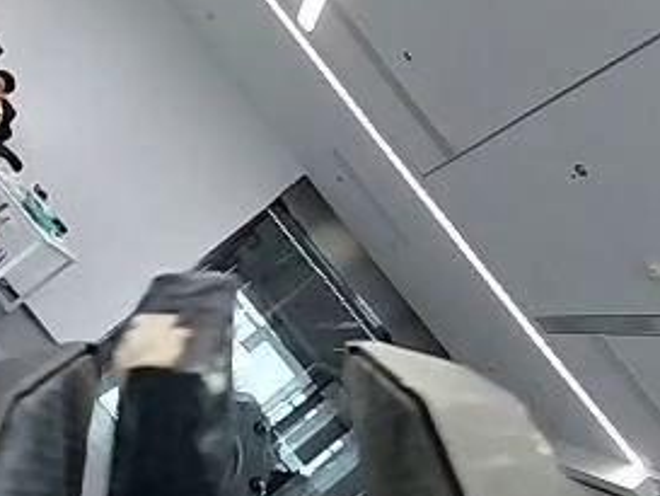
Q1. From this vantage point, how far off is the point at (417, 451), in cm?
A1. 7.4 centimeters

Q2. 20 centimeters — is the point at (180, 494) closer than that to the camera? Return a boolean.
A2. True

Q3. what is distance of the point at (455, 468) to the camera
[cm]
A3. 6.7 centimeters

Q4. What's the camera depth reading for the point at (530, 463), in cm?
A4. 6.9 centimeters

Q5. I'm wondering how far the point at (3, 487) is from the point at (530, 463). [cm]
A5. 4.8 centimeters

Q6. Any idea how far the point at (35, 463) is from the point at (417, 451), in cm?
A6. 3.9 centimeters

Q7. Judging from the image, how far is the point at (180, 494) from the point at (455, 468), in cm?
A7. 4.1 centimeters

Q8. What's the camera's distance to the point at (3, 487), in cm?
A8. 6.2 centimeters

